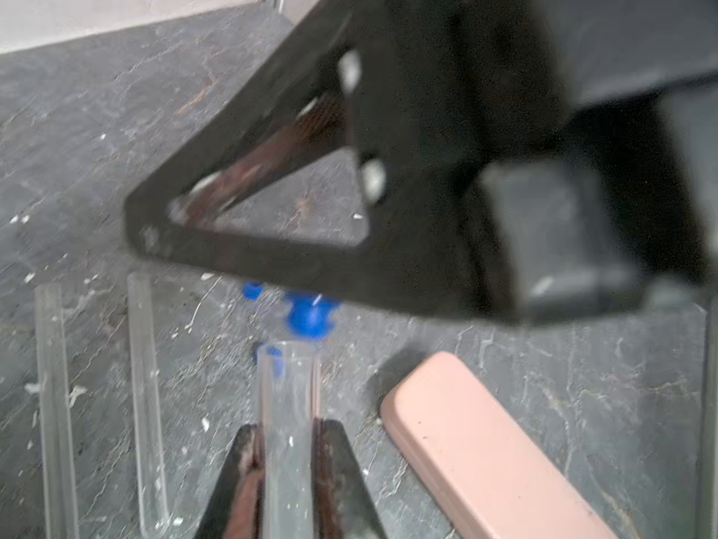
distance from camera to the point at (671,52)? (in millimetres) Answer: around 48 millimetres
Q: distance between the point at (28,183) and the point at (182,469)? (in millimetres) Answer: around 247 millimetres
Quick one: depth of the point at (637,535)? (in millimetres) Answer: around 316 millimetres
The point at (601,499) vs the point at (182,469): is the first one farther from the camera? True or false? Answer: true
Please compare the point at (76,83) and the point at (28,183) and say which is nearer to the camera. Answer: the point at (28,183)
camera to the point at (337,398) distance pls
(in millimetres) Answer: around 280 millimetres
For the log: distance between the point at (637,535) and the point at (337,398)? (in millimetres) Answer: around 221 millimetres
